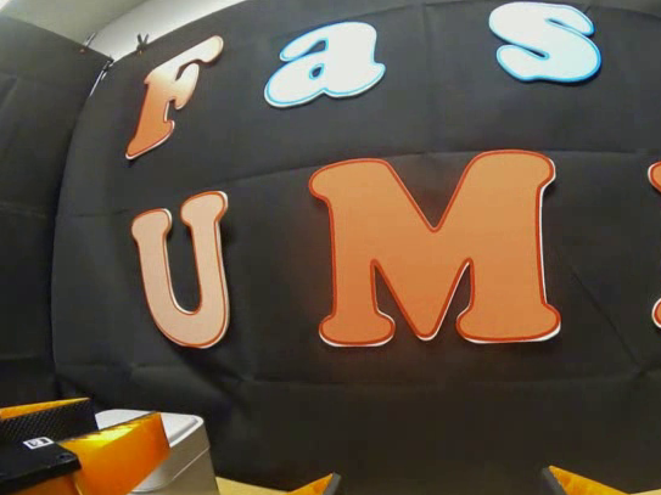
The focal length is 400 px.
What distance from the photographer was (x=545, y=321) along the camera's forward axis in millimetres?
464

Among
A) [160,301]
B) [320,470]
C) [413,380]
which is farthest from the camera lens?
[160,301]

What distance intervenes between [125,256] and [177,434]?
518mm

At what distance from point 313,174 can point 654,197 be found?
513 mm

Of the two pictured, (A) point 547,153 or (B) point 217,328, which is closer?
(A) point 547,153

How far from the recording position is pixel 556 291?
1.516 ft

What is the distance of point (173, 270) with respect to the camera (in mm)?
735

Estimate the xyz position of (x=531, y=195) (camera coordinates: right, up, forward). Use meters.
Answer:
(0.265, 0.089, 0.474)

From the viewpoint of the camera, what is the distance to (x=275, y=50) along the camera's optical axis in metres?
0.71

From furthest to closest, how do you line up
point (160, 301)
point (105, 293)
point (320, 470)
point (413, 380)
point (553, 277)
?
point (105, 293) → point (160, 301) → point (320, 470) → point (413, 380) → point (553, 277)

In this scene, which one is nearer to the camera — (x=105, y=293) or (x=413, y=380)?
(x=413, y=380)

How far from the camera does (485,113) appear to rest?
515 millimetres

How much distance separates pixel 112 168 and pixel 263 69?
473 mm

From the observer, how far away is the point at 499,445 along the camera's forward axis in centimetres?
49.7

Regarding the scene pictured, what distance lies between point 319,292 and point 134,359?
1.718 ft

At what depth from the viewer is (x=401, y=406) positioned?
55.5 centimetres

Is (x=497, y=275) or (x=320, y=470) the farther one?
(x=320, y=470)

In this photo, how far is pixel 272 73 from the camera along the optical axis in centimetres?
70.1

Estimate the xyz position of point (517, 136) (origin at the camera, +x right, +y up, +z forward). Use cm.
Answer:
(25.4, 19.0, 49.3)

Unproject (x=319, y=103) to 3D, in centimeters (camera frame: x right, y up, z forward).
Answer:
(-3.1, 28.0, 63.3)

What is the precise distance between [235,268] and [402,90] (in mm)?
429

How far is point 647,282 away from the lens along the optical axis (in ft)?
1.34

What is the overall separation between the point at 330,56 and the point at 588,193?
0.53 meters
